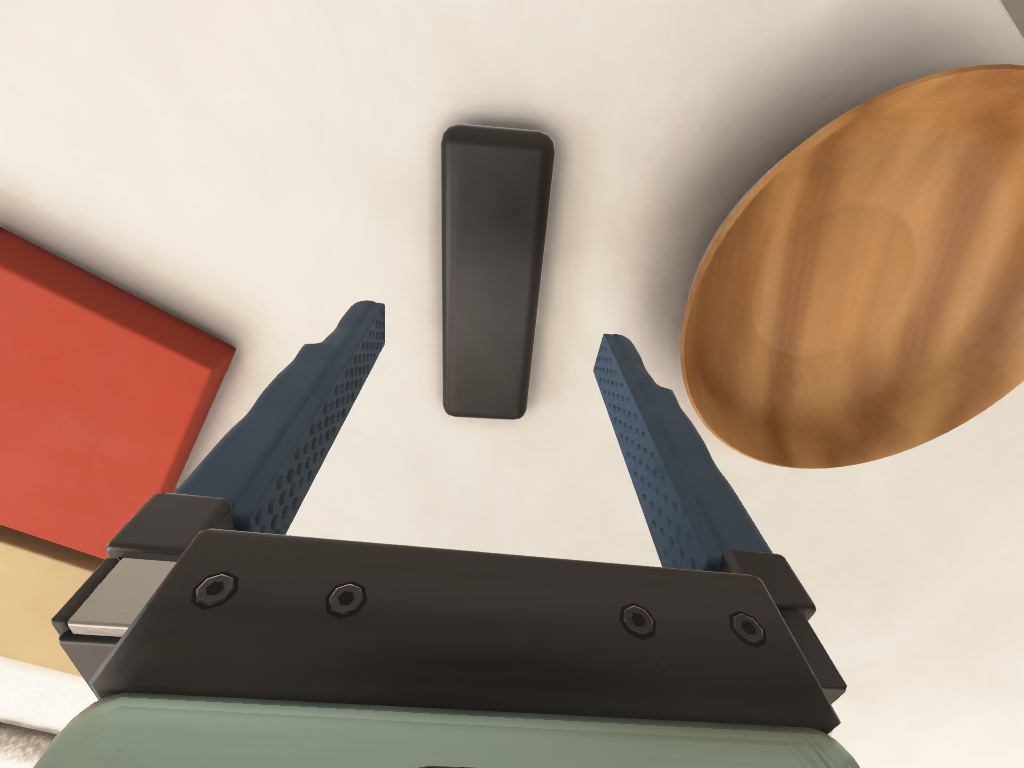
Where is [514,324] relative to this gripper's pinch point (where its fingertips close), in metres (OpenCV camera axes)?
(0.008, -0.013, 0.058)

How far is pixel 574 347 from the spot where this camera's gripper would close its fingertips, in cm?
9.3

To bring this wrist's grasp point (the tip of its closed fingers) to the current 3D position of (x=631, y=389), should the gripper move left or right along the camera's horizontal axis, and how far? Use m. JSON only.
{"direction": "right", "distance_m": 0.043}

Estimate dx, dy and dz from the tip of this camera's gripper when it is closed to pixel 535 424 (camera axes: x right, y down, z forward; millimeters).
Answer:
(22, 43, 110)

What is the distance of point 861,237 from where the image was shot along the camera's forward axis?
0.21m

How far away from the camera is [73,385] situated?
227 millimetres

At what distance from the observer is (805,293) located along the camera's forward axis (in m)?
0.23

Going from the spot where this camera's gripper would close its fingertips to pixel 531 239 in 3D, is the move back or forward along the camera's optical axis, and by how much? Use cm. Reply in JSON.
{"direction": "forward", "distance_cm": 3.6}

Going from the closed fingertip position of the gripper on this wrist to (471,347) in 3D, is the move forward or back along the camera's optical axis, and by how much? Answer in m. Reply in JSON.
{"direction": "forward", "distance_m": 0.064}

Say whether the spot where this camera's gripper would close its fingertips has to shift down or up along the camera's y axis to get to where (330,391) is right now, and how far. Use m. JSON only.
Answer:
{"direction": "down", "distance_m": 0.019}

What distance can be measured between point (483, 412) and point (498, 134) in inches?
5.48

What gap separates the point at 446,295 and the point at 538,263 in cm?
4.8

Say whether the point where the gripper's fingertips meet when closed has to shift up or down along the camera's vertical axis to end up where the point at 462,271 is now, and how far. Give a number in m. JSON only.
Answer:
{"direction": "up", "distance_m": 0.037}

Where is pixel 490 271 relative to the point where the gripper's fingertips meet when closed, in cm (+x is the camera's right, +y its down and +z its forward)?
(-0.3, -3.7, 4.4)

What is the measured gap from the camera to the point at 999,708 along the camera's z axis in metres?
0.49

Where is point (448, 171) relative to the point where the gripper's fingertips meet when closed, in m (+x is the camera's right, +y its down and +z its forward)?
(-0.020, -0.074, 0.022)

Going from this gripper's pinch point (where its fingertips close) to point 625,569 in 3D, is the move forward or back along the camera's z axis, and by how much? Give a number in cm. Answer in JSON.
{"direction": "back", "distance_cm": 10.4}

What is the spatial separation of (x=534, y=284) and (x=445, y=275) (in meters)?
0.04

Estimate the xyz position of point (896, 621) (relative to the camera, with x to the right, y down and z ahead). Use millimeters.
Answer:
(348, 215, 398)

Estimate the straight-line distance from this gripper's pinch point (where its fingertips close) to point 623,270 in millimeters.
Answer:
98
